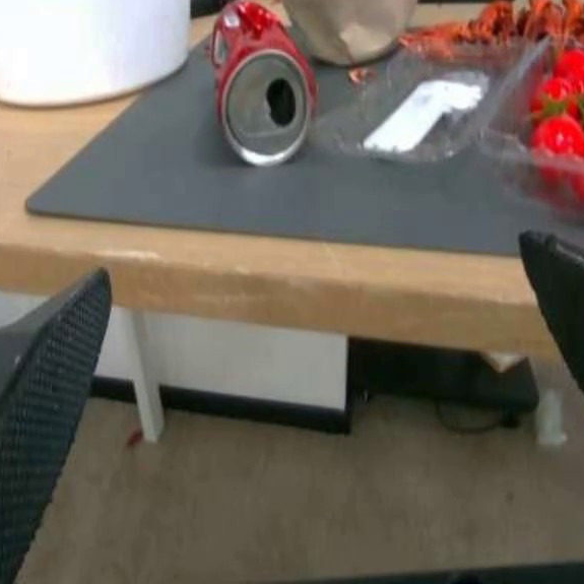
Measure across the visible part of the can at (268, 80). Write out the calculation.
Real size ≈ 5.7 cm
Edge pixels: (216, 87), (313, 75)
Apparent size = √((313 − 216)² + (87 − 75)²) = 98 px
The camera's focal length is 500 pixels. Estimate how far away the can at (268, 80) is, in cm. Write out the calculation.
Depth = focal length × real size ÷ apparent size = 500 × 5.7 ÷ 98 = 29.1 cm
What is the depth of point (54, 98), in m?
0.403
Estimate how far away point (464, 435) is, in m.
1.130
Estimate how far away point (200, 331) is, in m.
1.147
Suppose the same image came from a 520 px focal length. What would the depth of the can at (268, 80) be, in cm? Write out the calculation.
Depth = focal length × real size ÷ apparent size = 520 × 5.7 ÷ 98 = 30.2 cm
